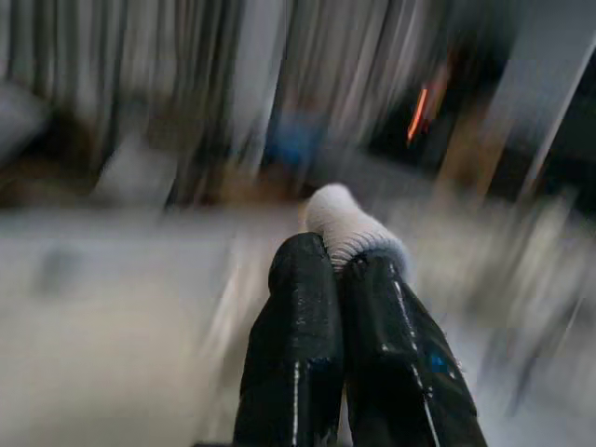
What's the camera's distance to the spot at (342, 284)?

~7.3 cm

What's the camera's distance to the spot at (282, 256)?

~7.8 cm

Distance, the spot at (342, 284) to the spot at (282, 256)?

~1.4 cm

